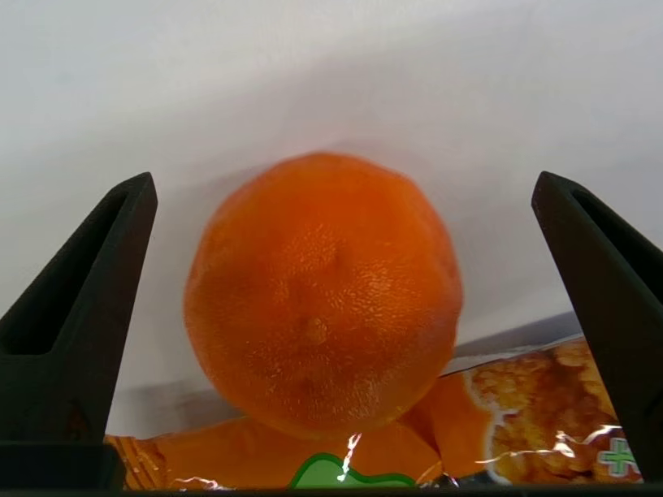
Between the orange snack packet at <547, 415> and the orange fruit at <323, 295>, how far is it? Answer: Looks like 0.092 meters.
